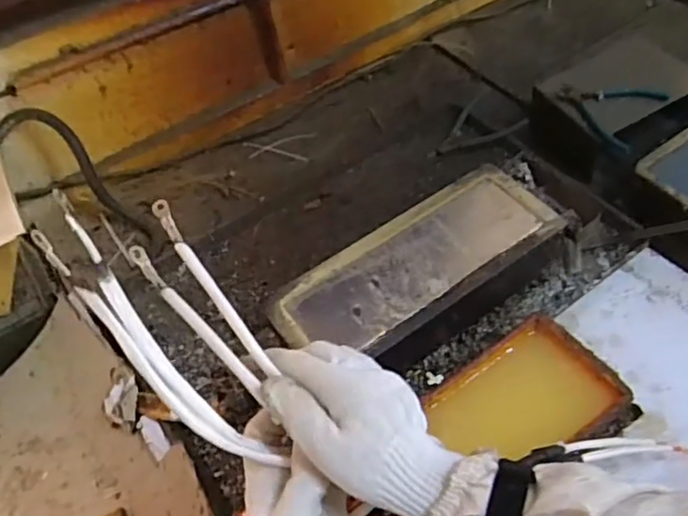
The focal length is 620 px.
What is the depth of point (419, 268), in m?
0.696
